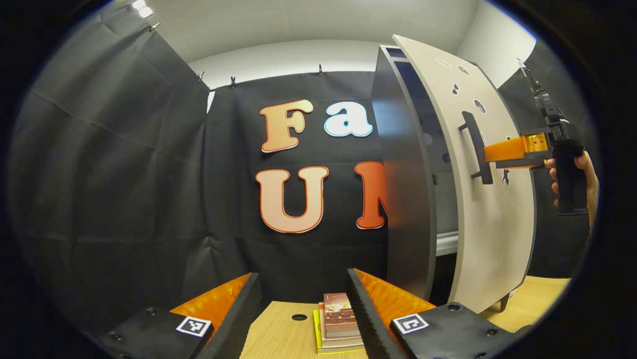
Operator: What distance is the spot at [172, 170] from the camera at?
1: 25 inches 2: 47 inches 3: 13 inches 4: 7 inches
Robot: 1
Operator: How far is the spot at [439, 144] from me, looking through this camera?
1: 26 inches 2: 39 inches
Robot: 1
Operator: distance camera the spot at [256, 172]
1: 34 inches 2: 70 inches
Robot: 1
